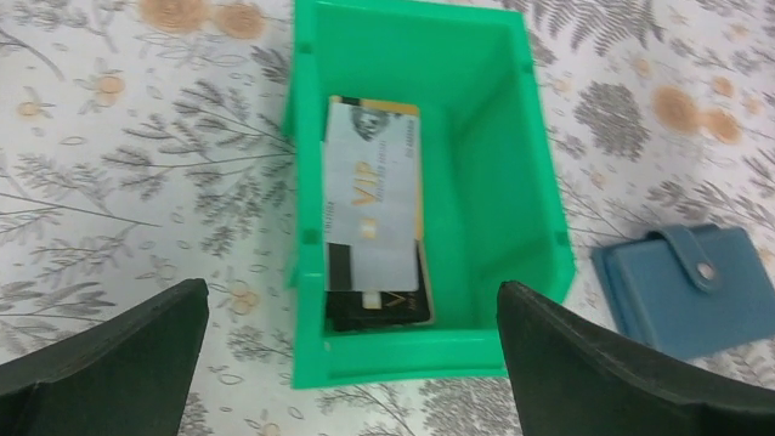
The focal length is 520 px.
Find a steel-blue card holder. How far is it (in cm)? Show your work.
Location: (693, 299)
Edges: (669, 225), (709, 354)
Apparent span = √((709 − 669)² + (354 − 225)²) = 135 px
Physical span ≈ 7.9 cm
Depth = focal length × physical span / apparent span = 520 × 7.9 / 135 = 30.4 cm
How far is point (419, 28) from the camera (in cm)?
26.1
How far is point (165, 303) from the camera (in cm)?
12.2
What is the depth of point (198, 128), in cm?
29.2
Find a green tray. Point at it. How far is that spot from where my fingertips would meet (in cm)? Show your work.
Where the fingertips would meet: at (353, 292), depth ≈ 14.9 cm
Green tray: at (431, 56), depth ≈ 28.1 cm
Ahead = object depth − fingertip depth = 28.1 − 14.9 = 13.2 cm
Right of the fingertips ≈ 4.0 cm
Down from the fingertips ≈ -11.0 cm
Straight-line distance = √(ahead² + right² + down²) = √(13.2² + 4.0² + (-11.0)²) = 17.6 cm
